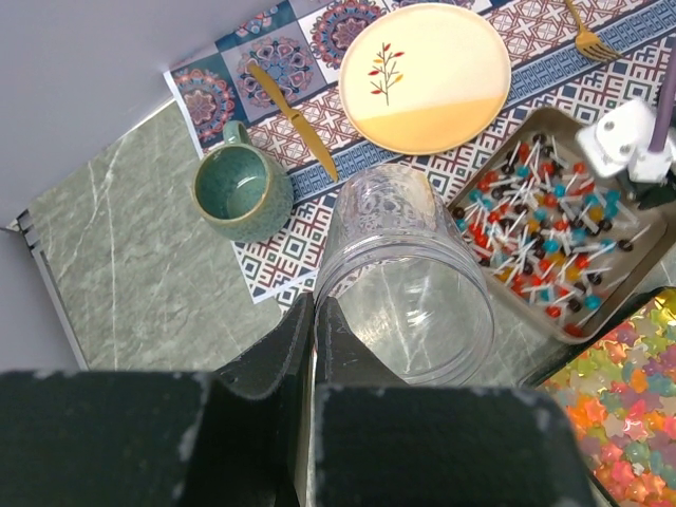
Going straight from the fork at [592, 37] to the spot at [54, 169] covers 72.4 centimetres.
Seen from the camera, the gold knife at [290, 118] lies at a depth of 54.0 centimetres.
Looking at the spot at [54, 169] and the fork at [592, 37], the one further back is the spot at [54, 169].
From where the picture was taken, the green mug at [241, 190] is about 52.0 centimetres away.
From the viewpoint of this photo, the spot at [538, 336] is 43.0 centimetres away.
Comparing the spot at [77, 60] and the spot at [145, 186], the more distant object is the spot at [145, 186].
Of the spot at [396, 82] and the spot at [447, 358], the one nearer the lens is the spot at [447, 358].
